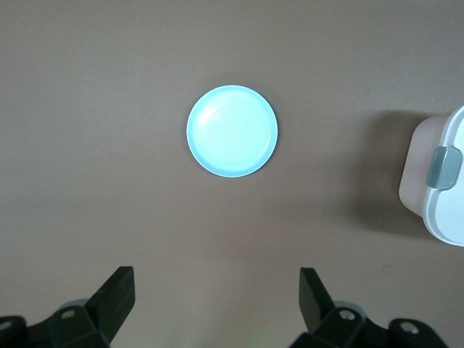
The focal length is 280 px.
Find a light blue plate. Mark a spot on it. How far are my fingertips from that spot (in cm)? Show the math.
Where the fingertips would meet: pixel (216, 283), depth ≈ 16.4 cm
Light blue plate: pixel (233, 123), depth ≈ 58.0 cm
Forward = object depth - fingertip depth = 58.0 - 16.4 = 41.6 cm
Right of the fingertips ≈ 0.8 cm
Down from the fingertips ≈ -17.3 cm
Straight-line distance = √(forward² + right² + down²) = √(41.6² + 0.8² + (-17.3)²) = 45.1 cm
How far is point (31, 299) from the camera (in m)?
0.682
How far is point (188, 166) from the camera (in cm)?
60.7
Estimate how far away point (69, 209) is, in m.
0.639
